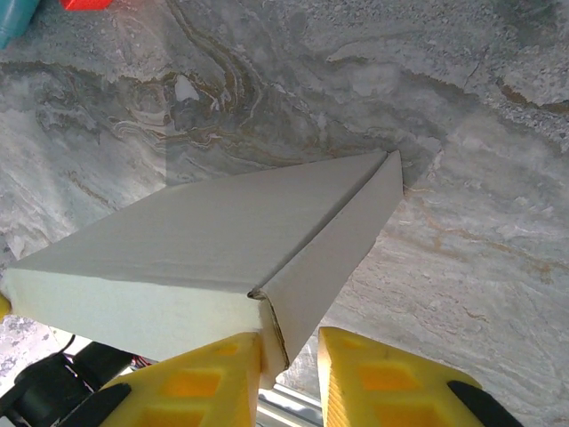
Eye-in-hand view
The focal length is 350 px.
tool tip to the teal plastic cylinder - 33.8 centimetres
